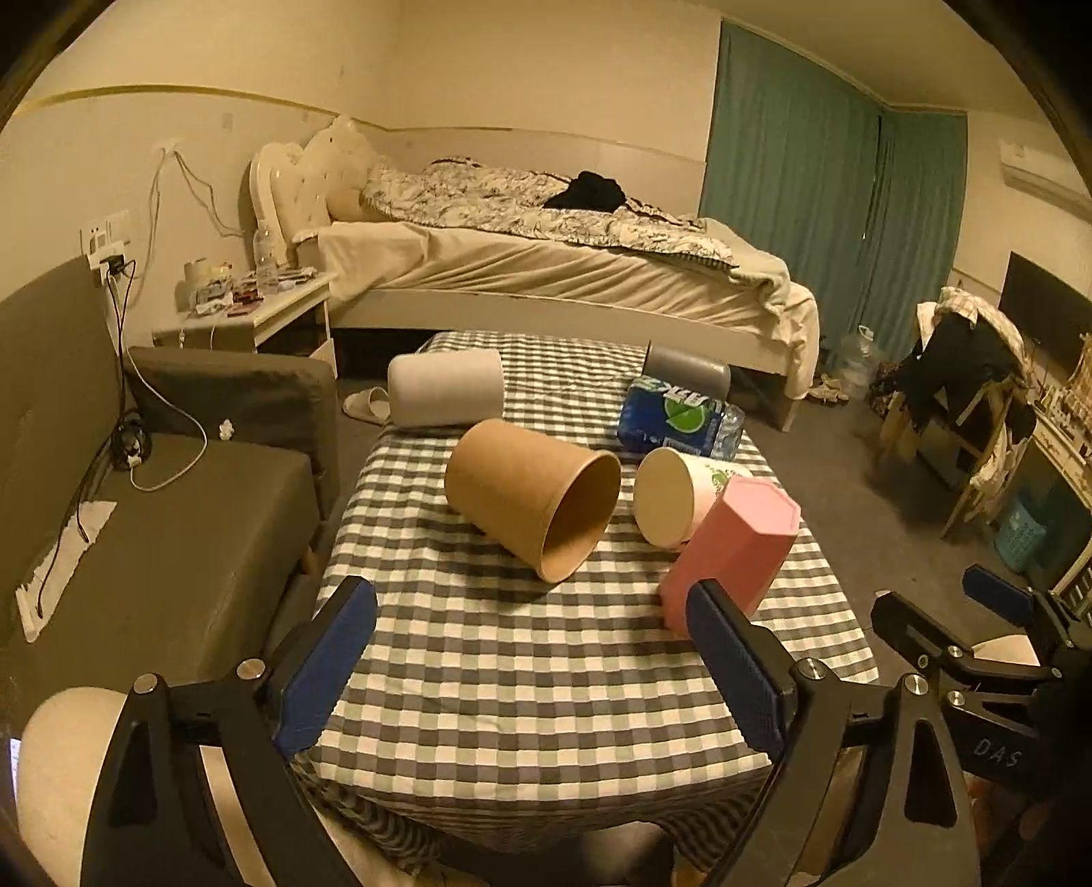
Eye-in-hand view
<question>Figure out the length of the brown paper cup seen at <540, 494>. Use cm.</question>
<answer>11.7</answer>
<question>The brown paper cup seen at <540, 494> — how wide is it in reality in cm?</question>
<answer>7.3</answer>
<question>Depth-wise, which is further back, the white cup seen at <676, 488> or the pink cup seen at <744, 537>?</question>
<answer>white cup</answer>
